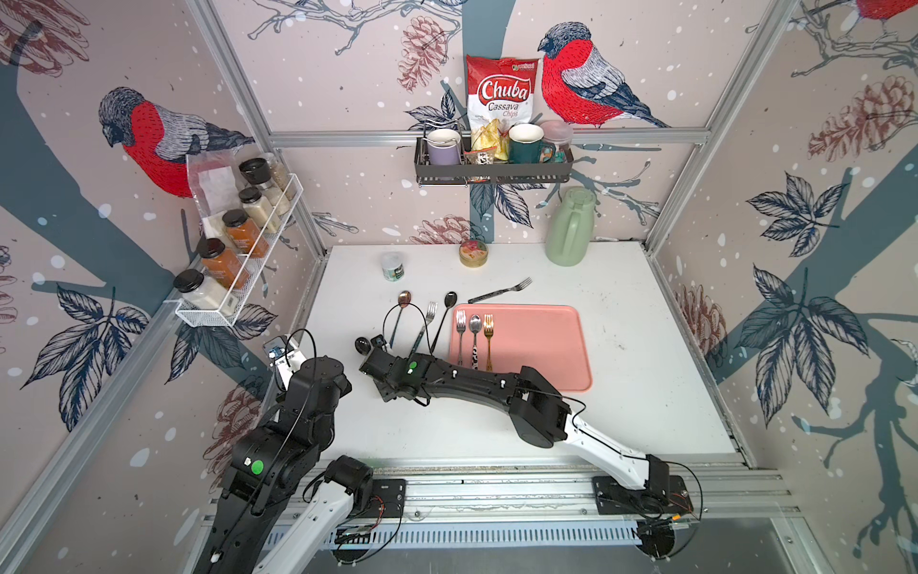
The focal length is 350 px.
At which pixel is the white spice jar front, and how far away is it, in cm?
(198, 290), 60.8 cm
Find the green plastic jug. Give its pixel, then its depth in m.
(568, 237), 1.028 m
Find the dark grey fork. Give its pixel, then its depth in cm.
(521, 285), 112.3 cm
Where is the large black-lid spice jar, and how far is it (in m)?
(256, 171), 0.796 m
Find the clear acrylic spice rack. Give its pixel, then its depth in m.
(213, 299), 0.630 m
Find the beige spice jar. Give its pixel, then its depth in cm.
(256, 207), 76.8 cm
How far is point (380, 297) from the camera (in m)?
1.10
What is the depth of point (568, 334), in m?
1.01
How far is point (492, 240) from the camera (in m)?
1.26
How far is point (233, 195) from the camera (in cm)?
75.6
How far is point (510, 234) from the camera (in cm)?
125.5
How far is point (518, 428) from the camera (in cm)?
59.0
